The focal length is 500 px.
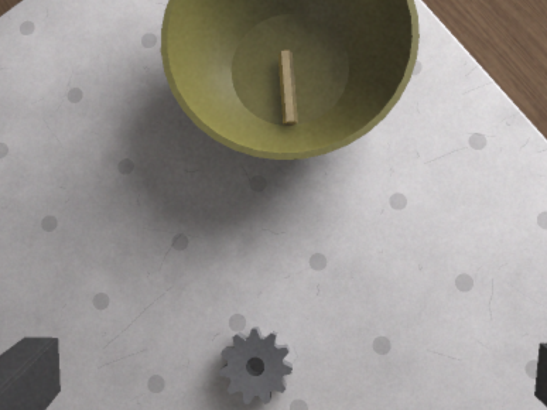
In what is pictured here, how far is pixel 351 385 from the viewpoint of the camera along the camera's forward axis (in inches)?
9.29

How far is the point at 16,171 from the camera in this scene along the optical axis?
262mm

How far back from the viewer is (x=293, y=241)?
24.8cm

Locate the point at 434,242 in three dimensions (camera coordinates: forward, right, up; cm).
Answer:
(24.4, 7.8, -1.8)

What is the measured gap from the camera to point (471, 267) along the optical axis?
24.1 centimetres

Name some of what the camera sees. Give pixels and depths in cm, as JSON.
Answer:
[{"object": "bowl", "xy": [301, 16], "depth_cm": 26.2}, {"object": "gear", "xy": [248, 375], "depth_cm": 22.7}]

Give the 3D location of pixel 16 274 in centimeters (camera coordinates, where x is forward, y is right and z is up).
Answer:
(25.4, -13.2, -3.6)

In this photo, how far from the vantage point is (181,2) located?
0.232 m

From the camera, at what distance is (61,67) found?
0.270 meters

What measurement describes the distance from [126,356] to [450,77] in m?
0.213

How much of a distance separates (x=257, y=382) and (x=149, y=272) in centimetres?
7.6

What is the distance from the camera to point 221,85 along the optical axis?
0.832 feet

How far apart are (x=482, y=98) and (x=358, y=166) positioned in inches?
2.77

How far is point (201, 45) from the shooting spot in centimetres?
24.8
